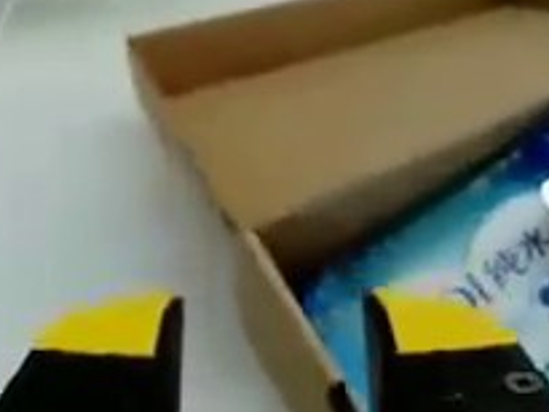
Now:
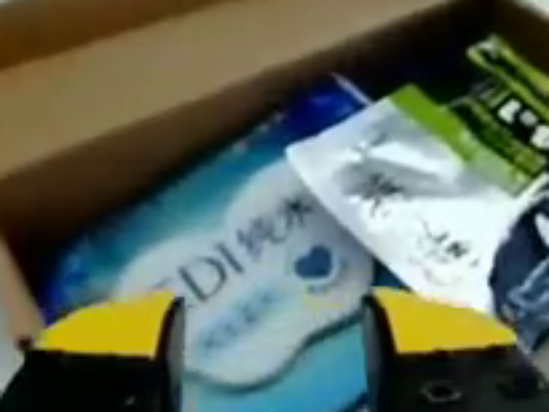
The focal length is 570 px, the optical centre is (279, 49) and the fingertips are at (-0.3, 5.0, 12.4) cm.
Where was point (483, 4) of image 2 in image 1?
out of view
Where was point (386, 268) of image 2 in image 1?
out of view
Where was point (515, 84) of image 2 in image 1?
out of view
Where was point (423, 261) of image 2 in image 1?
out of view
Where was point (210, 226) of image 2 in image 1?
[457, 257]
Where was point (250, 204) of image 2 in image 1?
[495, 237]
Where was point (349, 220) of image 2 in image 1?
out of view
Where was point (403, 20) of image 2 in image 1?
out of view
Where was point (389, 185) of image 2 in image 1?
out of view
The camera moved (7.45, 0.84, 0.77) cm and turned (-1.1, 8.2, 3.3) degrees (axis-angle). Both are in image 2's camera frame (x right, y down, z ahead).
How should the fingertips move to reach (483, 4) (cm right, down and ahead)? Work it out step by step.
Match in image 1: out of view, so can't triangulate
Depth by eye: about 31.2 cm
Right of the camera: about 11.7 cm
Down from the camera: about -2.6 cm
Offset = (right, down, depth) - fingertips = (11.7, -2.6, 31.2) - (-0.3, 5.0, 12.4) = (12.0, -7.6, 18.8) cm
If I closed now, would that point be between the fingertips? no
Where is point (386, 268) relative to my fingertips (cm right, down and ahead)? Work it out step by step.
Match in image 1: out of view, so can't triangulate
Depth by eye: about 19.8 cm
Right of the camera: about 4.0 cm
Down from the camera: about 8.1 cm
Offset = (right, down, depth) - fingertips = (4.0, 8.1, 19.8) - (-0.3, 5.0, 12.4) = (4.3, 3.1, 7.4) cm
If I closed now, would that point be between the fingertips? no
